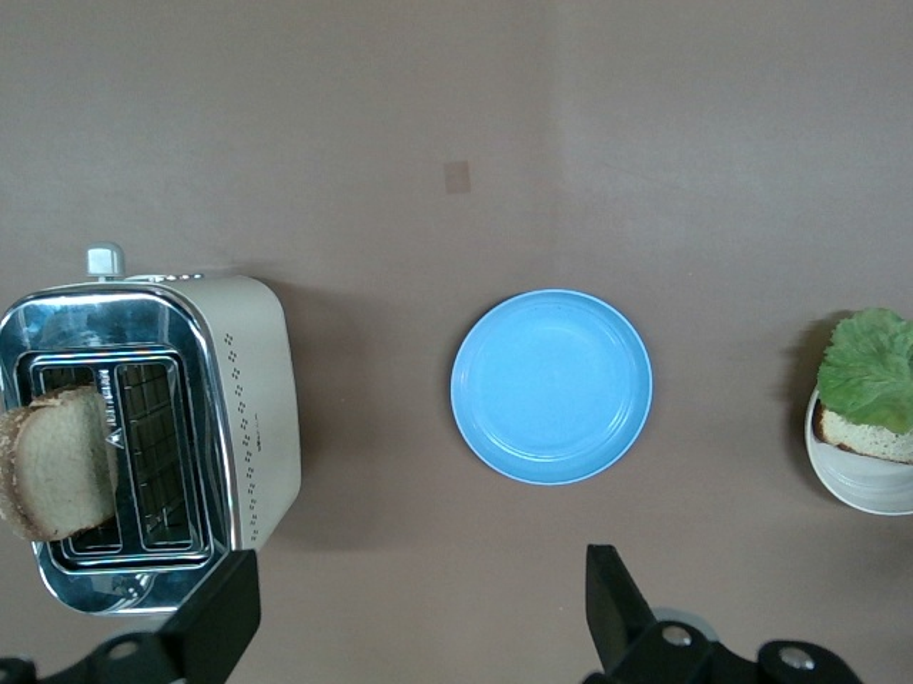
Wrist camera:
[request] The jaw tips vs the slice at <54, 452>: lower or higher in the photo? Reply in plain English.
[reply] In the photo, the jaw tips appear lower than the slice at <54, 452>.
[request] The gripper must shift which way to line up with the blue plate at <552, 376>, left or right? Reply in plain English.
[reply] It's right for the blue plate at <552, 376>.
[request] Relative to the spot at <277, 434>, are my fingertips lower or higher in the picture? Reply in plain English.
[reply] The fingertips are lower in the picture.
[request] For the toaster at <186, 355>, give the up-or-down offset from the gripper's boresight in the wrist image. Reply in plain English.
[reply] 38 millimetres up in the tool frame.
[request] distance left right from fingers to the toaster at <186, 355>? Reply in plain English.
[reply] That's 179 millimetres to the left.
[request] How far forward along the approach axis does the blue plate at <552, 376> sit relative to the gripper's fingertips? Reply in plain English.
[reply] I'd say 398 millimetres.
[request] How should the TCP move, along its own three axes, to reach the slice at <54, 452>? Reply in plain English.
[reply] Shift 263 millimetres to the left, 26 millimetres down and 202 millimetres forward.
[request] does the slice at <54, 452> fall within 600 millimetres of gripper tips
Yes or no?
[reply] yes
